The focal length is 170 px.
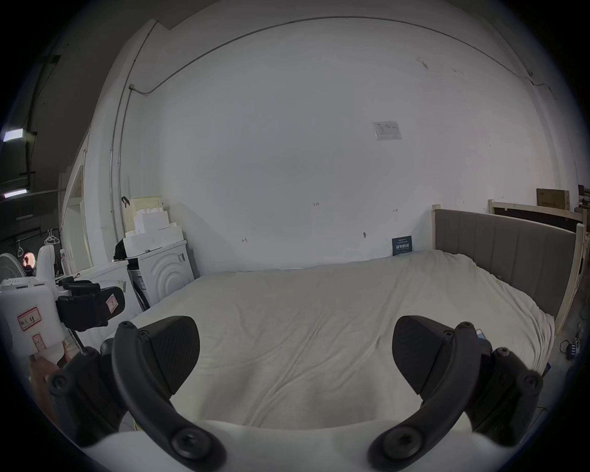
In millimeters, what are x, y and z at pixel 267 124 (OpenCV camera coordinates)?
(-229, -933, 1251)

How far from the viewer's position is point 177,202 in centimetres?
153.6

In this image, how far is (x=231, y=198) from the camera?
141.6 centimetres

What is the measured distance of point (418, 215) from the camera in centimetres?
116.6

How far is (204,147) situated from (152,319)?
1.480 metres

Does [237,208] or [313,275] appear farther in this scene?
[237,208]

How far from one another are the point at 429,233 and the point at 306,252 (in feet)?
3.455

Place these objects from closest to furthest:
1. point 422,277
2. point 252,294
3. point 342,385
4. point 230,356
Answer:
point 342,385
point 230,356
point 422,277
point 252,294

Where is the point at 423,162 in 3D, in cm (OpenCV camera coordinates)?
(104.4, -59.8, 108.4)

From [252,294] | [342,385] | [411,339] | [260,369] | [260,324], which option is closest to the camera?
[411,339]

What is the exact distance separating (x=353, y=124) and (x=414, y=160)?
56.8 centimetres

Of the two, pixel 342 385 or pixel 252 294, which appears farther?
pixel 252 294

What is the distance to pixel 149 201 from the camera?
4.089ft

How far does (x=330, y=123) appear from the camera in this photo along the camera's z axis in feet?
3.843

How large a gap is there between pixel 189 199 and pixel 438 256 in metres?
2.117

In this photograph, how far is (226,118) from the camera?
1.294 metres

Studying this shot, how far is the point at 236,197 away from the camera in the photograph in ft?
4.612

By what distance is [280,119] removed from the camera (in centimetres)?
122.7

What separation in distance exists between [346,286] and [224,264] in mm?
1136

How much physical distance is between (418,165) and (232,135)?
159.5 centimetres

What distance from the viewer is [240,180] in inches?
54.14

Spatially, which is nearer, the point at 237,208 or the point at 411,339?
the point at 411,339

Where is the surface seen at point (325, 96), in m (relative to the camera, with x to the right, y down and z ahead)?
(0.251, -1.162, 1.128)
